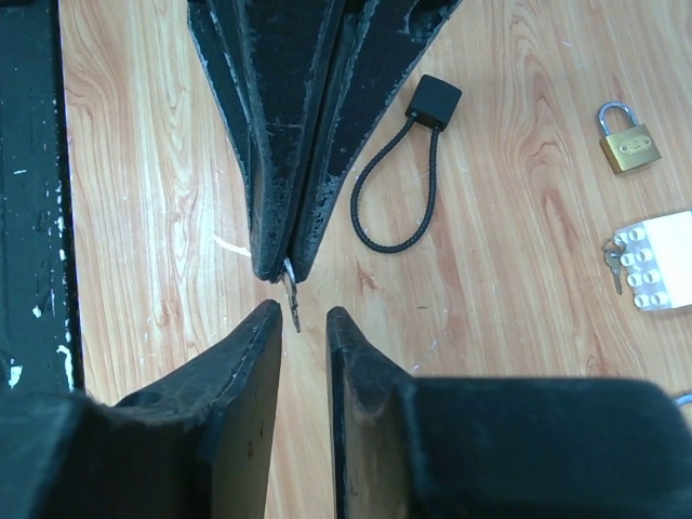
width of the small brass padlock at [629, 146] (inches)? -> ~1.6 in.
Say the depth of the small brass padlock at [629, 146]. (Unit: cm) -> ~36.1 cm.
